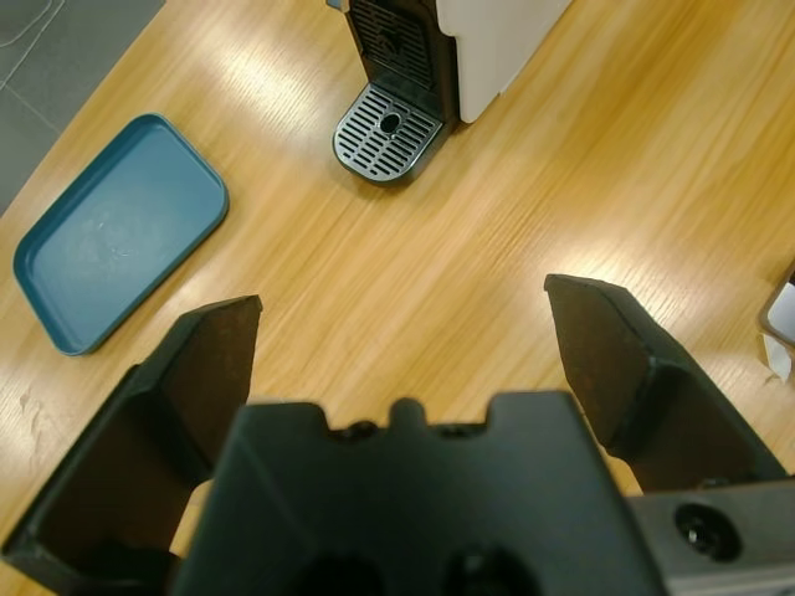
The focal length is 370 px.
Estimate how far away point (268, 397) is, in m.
0.33
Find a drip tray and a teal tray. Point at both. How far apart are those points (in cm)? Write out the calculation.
Drip tray: at (388, 130), depth ≈ 32.2 cm
Teal tray: at (118, 229), depth ≈ 38.3 cm
Difference across the image ≈ 29.4 cm
Depth difference = 38.3 - 32.2 = 6.1 cm
Straight-line distance = sqrt(difference across the image^2 + depth difference^2) = sqrt(29.4^2 + 6.1^2) = 30.0 cm
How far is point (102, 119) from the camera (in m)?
0.42
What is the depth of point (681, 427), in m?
0.07
